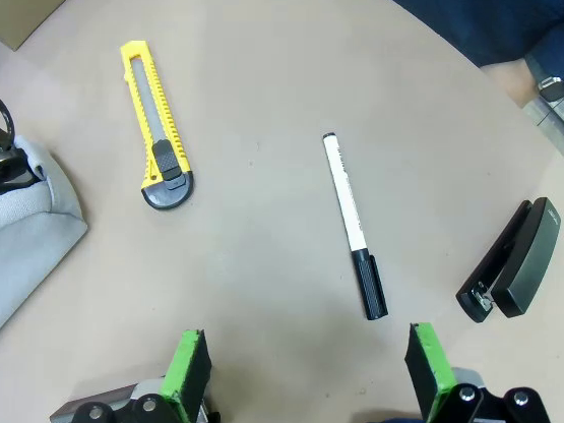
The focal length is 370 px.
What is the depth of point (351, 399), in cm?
24.7
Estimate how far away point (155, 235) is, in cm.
24.5
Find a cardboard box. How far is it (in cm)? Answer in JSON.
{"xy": [10, 13], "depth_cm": 20.6}
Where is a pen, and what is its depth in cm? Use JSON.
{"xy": [365, 265], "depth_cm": 25.3}
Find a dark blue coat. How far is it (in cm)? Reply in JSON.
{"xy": [559, 28], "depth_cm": 24.0}
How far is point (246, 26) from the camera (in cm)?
27.3
